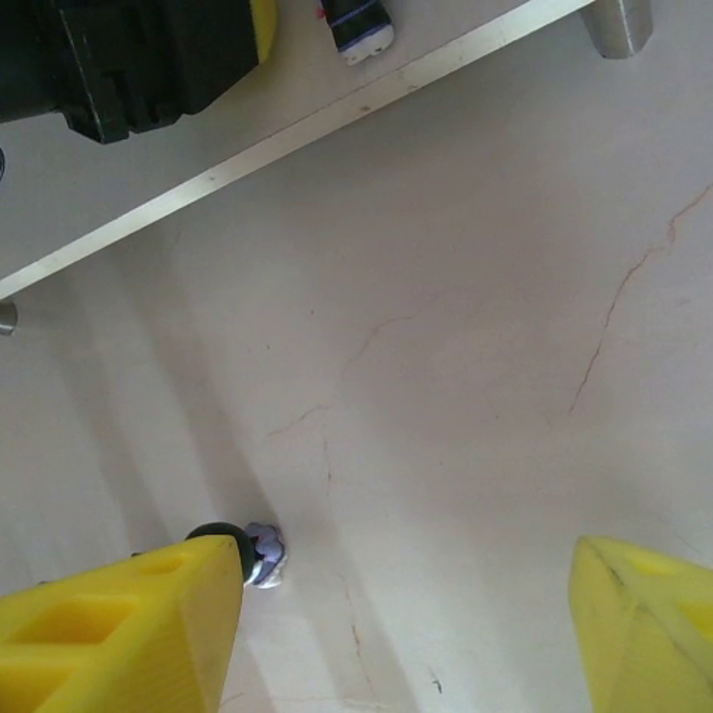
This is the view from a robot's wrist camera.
Input: I need to line up with the metal shelf leg located at (617,23). How far sideways?
Output: Should be 0.084 m right.
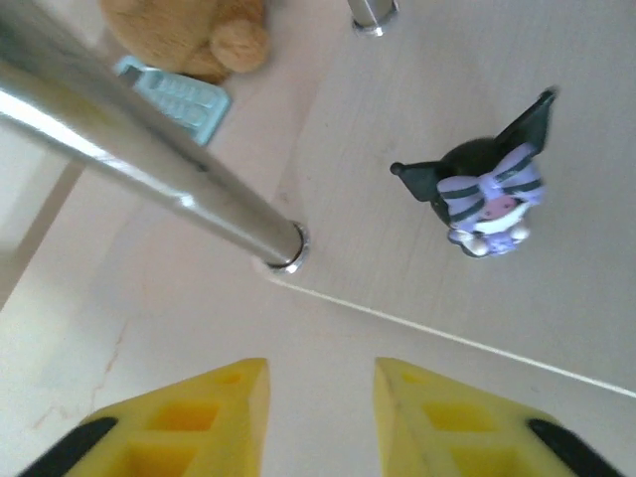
Input: I need to line up with the dark purple-and-white figurine located at (492,190). How far sideways?
Output: Should be 0.054 m right.
